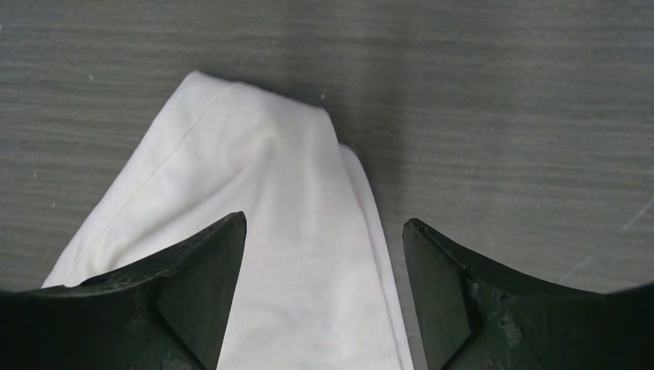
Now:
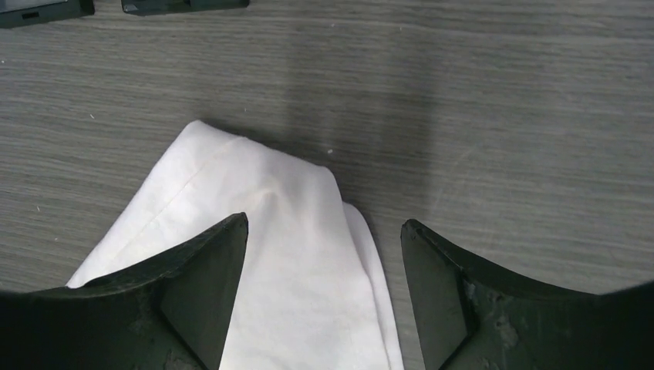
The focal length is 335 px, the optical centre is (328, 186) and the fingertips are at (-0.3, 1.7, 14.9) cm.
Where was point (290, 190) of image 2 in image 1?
[288, 134]
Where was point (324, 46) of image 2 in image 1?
out of view
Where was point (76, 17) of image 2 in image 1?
out of view
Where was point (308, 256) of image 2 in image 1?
[307, 200]
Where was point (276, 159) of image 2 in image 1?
[273, 104]
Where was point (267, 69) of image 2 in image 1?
[261, 21]
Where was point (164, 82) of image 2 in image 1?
[163, 39]
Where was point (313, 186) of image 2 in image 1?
[310, 128]
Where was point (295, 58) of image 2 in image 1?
[288, 9]
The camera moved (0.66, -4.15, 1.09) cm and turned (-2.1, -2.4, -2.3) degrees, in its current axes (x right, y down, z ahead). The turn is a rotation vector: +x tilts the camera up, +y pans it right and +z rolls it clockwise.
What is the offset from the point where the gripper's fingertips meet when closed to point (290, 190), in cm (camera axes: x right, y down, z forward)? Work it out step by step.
Match in image 1: (288, 134)
Lens distortion: small
Corrected for the turn = (288, 134) rotated by (2.1, 2.4, 2.3) degrees = (304, 120)
Parallax in y = 120 - 190 = -70 px
Pixels from centre = 120 - 186 = -66 px
Depth = (focal length * move down - pixels from centre * move ahead) / parallax = (335 * (-4.15) - (-66) * 1.09) / (-70) = (-1390.25 - (-71.94)) / (-70) = -1318.31 / (-70) = 18.8 cm
Right of the camera = (x - centre x) * depth / focal length = (290 - 328) * 18.8 / 335 = -2.1 cm
Down from the camera = (y - centre y) * depth / focal length = (190 - 186) * 18.8 / 335 = 0.2 cm
Offset = (right, down, depth) - fingertips = (-2.1, 0.2, 18.8) - (-0.3, 1.7, 14.9) = (-1.8, -1.5, 3.9) cm
If I closed now, would that point be between the fingertips? no
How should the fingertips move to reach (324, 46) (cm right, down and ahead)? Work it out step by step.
Match in image 1: out of view, so can't triangulate
Estimated depth: about 17.4 cm
Right of the camera = (x - centre x) * depth / focal length = (324 - 328) * 17.4 / 335 = -0.2 cm
Down from the camera = (y - centre y) * depth / focal length = (46 - 186) * 17.4 / 335 = -7.3 cm
Offset = (right, down, depth) - fingertips = (-0.2, -7.3, 17.4) - (-0.3, 1.7, 14.9) = (0.1, -9.0, 2.5) cm
If I closed now, would that point be between the fingertips? no
